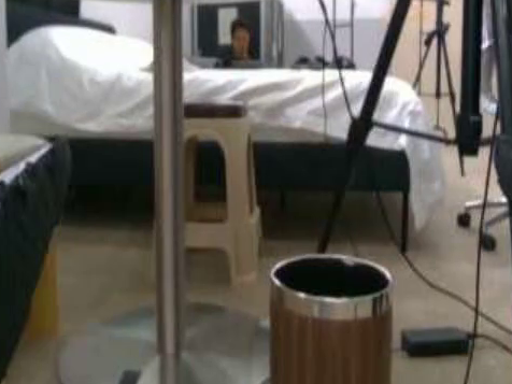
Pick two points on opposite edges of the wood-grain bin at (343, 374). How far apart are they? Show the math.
Actual size ≈ 19.8 cm
Edge pixels: (270, 374), (390, 374)
Size in the image = 390 - 270 = 120 px
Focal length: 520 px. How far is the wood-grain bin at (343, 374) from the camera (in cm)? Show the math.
Distance from the camera = focal length · actual size / size in the image = 520 · 19.8 / 120 = 85.8 cm
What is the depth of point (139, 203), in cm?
272.9
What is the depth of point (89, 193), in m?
2.673
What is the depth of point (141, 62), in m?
2.535
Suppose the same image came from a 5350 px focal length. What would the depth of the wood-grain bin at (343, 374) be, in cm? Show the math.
Distance from the camera = focal length · actual size / size in the image = 5350 · 19.8 / 120 = 882.8 cm
